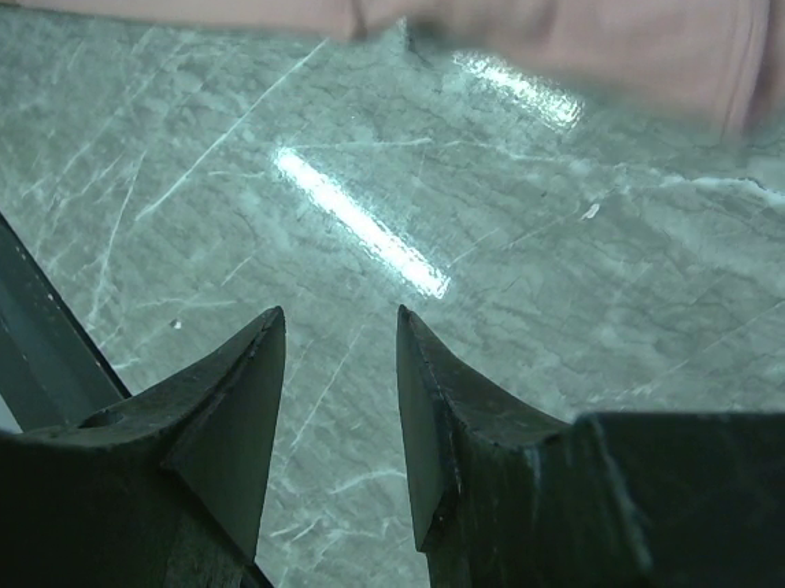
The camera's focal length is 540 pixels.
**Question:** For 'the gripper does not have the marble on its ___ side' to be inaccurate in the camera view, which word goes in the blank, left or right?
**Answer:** Left

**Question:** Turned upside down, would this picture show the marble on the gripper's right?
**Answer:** Yes

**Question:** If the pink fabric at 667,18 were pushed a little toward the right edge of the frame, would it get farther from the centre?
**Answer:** Yes

